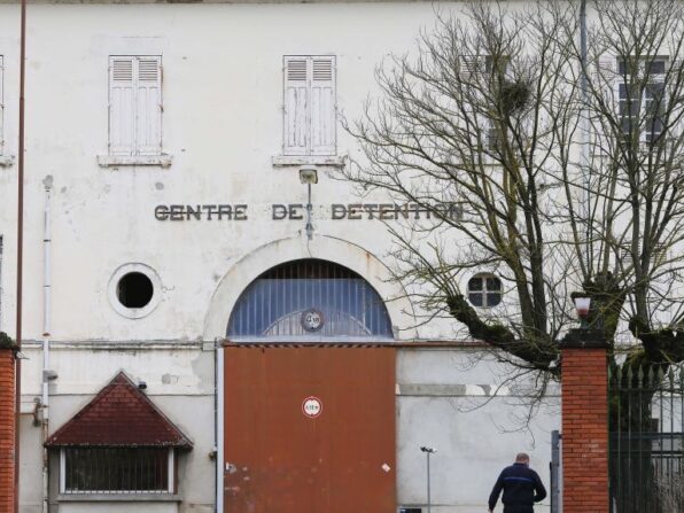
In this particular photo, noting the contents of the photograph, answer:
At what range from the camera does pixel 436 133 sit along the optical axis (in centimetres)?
2667

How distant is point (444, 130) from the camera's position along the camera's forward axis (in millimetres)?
27127

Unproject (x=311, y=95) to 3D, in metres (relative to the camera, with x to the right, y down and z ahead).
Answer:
(-0.54, -2.86, 32.25)

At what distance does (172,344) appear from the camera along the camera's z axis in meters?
31.9

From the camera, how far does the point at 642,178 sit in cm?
2693

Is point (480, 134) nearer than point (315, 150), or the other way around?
point (480, 134)

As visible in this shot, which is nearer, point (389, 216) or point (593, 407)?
point (593, 407)

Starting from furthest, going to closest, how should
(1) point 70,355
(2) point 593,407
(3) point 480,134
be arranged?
(1) point 70,355, (3) point 480,134, (2) point 593,407

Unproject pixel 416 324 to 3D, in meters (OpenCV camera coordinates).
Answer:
(1.30, 1.19, 31.90)

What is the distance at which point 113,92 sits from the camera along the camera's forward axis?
32273mm

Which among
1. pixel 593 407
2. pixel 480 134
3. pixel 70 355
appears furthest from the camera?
pixel 70 355

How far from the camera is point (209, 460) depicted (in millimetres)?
31743

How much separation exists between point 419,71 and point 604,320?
17.4ft

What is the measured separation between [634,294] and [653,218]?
4.33 ft

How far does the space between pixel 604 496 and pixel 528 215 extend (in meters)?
5.51

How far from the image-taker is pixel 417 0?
32155 mm

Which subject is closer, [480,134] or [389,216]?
[480,134]

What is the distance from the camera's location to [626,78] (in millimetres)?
25548

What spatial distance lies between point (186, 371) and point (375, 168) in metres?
4.93

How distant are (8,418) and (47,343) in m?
8.50

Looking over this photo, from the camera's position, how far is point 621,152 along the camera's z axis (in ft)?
84.3

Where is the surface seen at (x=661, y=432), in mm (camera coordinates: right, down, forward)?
(3893, 2139, 22155)

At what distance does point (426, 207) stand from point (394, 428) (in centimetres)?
612
